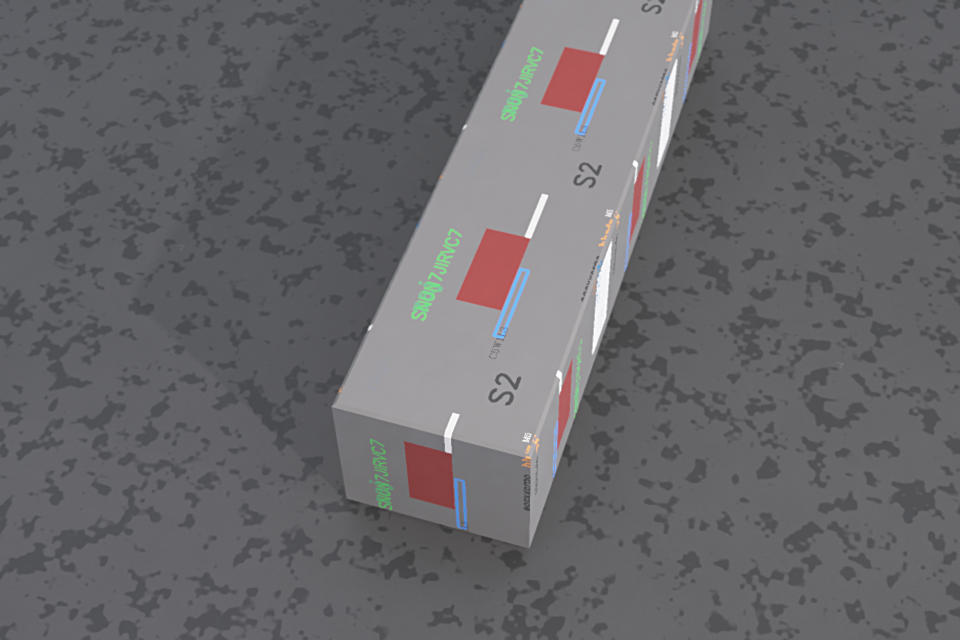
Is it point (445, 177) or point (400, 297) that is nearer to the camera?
point (400, 297)

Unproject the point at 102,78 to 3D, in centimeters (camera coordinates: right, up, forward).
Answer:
(-11.0, 7.1, 43.3)

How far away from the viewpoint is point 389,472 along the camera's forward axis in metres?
0.326

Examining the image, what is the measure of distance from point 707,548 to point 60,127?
21.9cm

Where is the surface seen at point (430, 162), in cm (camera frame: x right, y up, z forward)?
(-1.4, 4.4, 41.0)

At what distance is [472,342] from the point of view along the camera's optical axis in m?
0.322

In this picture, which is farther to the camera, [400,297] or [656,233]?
[656,233]

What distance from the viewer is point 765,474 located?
344mm

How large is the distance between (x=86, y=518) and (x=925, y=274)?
0.217m

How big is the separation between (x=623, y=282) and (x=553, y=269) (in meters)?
0.051

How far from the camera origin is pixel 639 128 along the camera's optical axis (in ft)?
1.189

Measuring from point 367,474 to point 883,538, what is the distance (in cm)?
11.7

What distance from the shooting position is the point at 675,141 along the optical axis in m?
0.413

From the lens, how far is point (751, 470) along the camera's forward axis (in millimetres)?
345

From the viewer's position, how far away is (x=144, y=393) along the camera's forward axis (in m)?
0.362

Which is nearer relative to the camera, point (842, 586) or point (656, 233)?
point (842, 586)

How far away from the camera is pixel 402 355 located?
0.320 m
